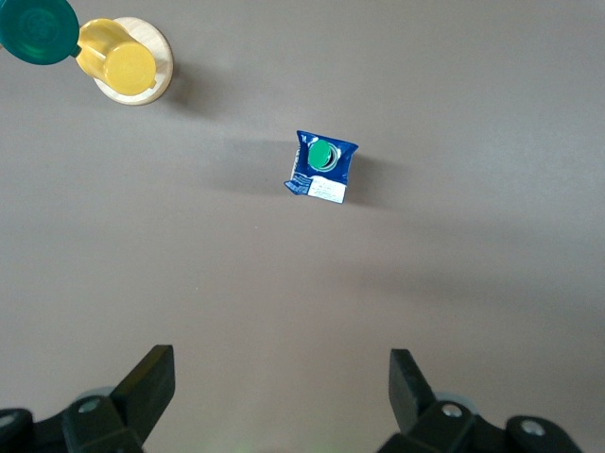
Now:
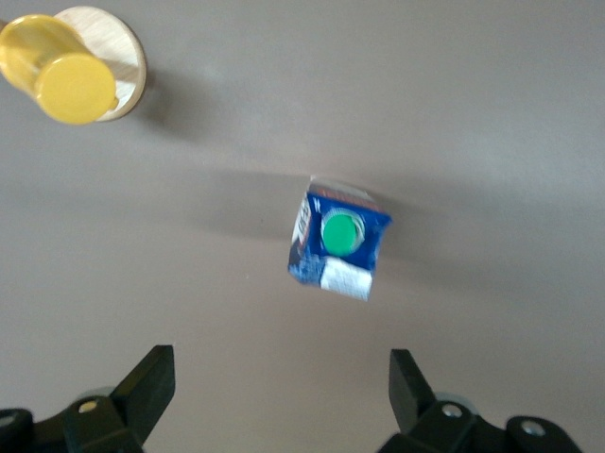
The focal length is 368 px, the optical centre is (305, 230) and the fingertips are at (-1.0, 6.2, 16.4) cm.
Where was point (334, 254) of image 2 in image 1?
[317, 171]
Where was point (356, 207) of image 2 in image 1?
[332, 139]
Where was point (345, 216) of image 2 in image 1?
[324, 143]
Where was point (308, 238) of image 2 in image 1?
[298, 162]
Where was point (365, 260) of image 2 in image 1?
[340, 178]
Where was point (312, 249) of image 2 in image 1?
[301, 170]
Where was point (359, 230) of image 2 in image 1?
[335, 154]
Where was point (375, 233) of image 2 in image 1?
[347, 158]
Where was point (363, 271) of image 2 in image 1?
[339, 184]
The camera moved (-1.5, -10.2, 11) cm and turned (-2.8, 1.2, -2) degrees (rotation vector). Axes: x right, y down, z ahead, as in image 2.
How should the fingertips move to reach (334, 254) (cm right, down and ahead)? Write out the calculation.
In image 1: (317, 171)
Lens distortion: small
Corrected for the turn = (317, 171) rotated by (2.8, -1.2, 2) degrees = (312, 153)
Parallax in y = 153 - 254 = -101 px
Pixels from centre = 153 - 230 = -77 px
Depth = (focal length × move down - pixels from centre × move ahead) / parallax = (368 × (-10.2) - (-77) × 11) / (-101) = (-3753.6 - (-847)) / (-101) = -2906.6 / (-101) = 28.8 cm
Right of the camera = (x - centre x) × depth / focal length = (334 - 305) × 28.8 / 368 = 2.3 cm
Down from the camera = (y - centre y) × depth / focal length = (254 - 230) × 28.8 / 368 = 1.9 cm
From the fingertips = (right, down, depth) - fingertips = (2.3, 1.9, 28.8) - (-1.0, 6.2, 16.4) = (3.3, -4.3, 12.4) cm
Between the fingers? no
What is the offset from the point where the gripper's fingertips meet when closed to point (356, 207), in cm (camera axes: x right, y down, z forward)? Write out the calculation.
In image 1: (332, 139)
Lens distortion: small
Corrected for the turn = (332, 139) rotated by (2.8, -1.2, 2) degrees = (328, 121)
Parallax in y = 121 - 207 = -86 px
Pixels from centre = 121 - 230 = -109 px
Depth = (focal length × move down - pixels from centre × move ahead) / parallax = (368 × (-10.2) - (-109) × 11) / (-86) = (-3753.6 - (-1199)) / (-86) = -2554.6 / (-86) = 29.7 cm
Right of the camera = (x - centre x) × depth / focal length = (356 - 305) × 29.7 / 368 = 4.1 cm
Down from the camera = (y - centre y) × depth / focal length = (207 - 230) × 29.7 / 368 = -1.9 cm
From the fingertips = (right, down, depth) - fingertips = (4.1, -1.9, 29.7) - (-1.0, 6.2, 16.4) = (5.1, -8.1, 13.3) cm
Between the fingers? no
